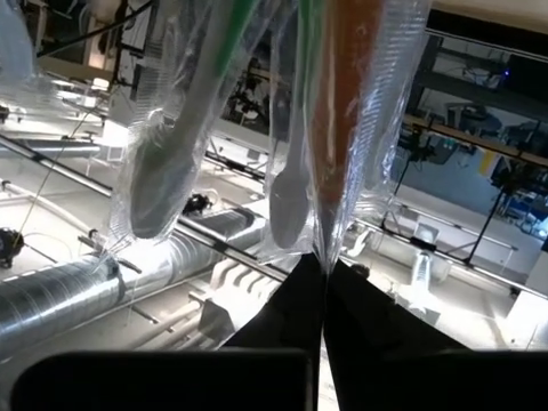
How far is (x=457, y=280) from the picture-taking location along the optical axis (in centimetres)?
456.1

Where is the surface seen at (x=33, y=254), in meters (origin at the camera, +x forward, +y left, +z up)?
(3.719, 2.345, -0.477)

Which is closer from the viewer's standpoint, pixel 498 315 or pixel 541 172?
pixel 541 172

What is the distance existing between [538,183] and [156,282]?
340.1 centimetres

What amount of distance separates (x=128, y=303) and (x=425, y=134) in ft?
9.889

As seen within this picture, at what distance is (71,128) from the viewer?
16.286 feet

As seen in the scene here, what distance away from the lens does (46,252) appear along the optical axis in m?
3.766

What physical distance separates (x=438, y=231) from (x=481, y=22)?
3.803 m

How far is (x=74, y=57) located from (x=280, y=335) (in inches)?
221.82

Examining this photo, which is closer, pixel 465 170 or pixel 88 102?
pixel 465 170

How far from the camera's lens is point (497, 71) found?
2434mm

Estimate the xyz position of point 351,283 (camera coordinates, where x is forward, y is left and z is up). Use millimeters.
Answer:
(83, -17, -18)

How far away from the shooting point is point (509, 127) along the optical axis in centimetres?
259.3

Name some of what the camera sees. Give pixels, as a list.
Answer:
- toothbrush wrapper (325, 136)

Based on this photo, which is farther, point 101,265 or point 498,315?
point 498,315

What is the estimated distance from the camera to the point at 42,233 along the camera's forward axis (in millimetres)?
3896

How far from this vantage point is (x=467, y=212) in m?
3.406

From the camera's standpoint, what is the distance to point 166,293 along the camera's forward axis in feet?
12.128
